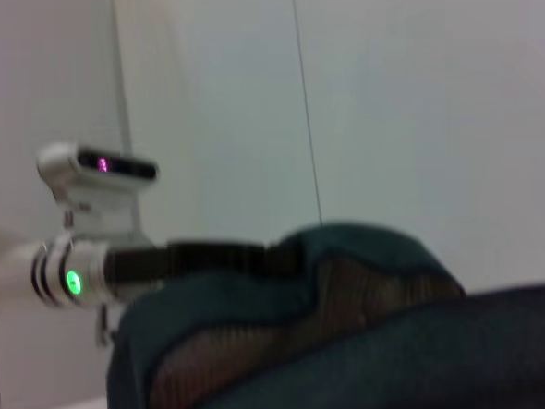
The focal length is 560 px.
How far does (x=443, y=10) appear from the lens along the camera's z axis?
51.5 cm

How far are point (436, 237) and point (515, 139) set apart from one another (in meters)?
0.125

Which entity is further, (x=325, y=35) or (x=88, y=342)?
(x=88, y=342)

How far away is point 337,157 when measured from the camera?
0.660 meters

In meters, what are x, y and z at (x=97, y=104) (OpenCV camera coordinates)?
(-0.397, -0.227, 1.277)

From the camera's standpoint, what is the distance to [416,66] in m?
0.548

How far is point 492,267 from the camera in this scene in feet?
1.656

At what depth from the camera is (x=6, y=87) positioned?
3.926 feet

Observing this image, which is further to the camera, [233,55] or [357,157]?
[233,55]

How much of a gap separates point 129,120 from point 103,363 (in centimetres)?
55.0

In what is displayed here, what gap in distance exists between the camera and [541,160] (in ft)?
1.500

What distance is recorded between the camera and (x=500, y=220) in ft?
1.617

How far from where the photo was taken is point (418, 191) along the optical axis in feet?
1.847

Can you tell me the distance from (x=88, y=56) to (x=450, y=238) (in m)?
1.005

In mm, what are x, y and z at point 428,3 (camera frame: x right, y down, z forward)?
(146, -189, 527)

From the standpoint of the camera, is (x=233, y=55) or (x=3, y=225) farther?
(x=3, y=225)

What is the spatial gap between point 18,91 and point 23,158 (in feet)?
0.467
